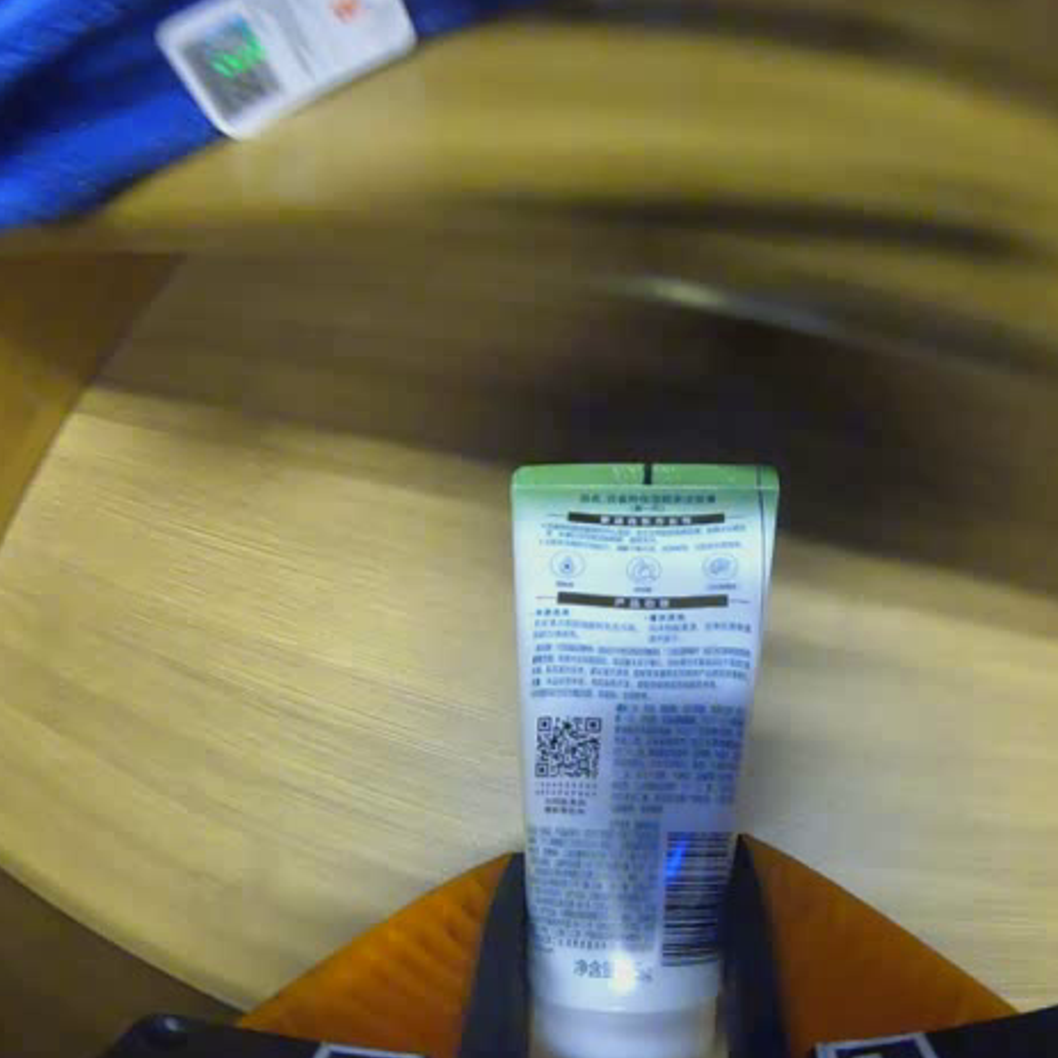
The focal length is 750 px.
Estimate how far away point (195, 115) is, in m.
0.102
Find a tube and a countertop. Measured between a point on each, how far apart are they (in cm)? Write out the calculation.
Tube: at (645, 725), depth ≈ 10.9 cm
Countertop: at (880, 195), depth ≈ 11.7 cm
Offset in the image plane ≈ 11.5 cm
Depth offset = 11.7 - 10.9 = 0.8 cm
Distance = √(offset in the image plane² + depth offset²) = √(11.5² + 0.8²) = 11.5 cm
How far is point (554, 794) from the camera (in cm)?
11.2
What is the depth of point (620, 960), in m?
0.111
